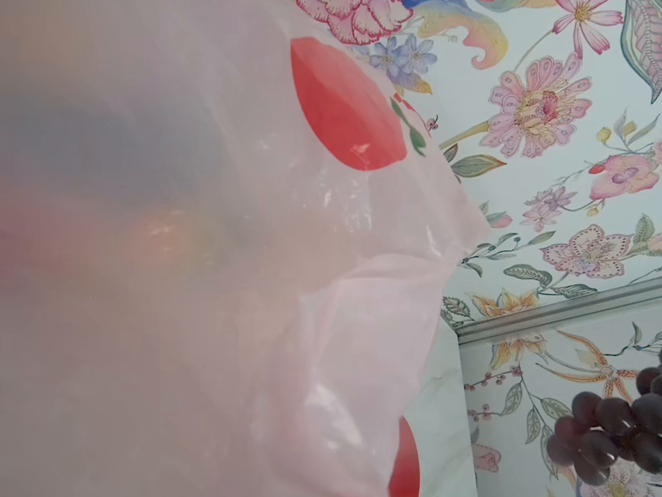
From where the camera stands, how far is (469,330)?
98.0cm

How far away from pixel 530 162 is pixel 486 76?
16.7cm

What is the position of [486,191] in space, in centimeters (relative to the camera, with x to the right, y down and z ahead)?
(26.0, -8.8, 68.1)

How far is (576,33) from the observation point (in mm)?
483

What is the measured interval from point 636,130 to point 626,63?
112 mm

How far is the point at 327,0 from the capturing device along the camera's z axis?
1.555 ft

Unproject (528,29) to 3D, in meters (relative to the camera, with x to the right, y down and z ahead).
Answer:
(0.234, -0.240, 0.485)

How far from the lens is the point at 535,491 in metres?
0.763

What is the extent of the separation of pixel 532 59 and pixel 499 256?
0.380m

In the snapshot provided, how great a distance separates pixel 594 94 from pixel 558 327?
520 mm

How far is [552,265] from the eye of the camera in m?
0.805

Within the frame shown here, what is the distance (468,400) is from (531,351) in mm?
174

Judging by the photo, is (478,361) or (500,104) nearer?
(500,104)

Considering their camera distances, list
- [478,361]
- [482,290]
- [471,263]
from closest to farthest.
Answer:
[471,263]
[482,290]
[478,361]

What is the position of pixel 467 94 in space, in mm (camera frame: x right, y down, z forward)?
(184, -191, 553)

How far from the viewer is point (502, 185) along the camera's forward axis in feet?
2.195

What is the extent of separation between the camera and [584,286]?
843 millimetres

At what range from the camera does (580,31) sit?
1.578ft

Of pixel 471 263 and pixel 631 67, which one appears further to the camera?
pixel 471 263

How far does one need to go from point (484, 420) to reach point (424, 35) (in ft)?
2.408

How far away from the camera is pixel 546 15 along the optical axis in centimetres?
47.0

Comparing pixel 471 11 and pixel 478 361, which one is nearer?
pixel 471 11

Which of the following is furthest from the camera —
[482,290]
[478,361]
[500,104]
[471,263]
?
[478,361]
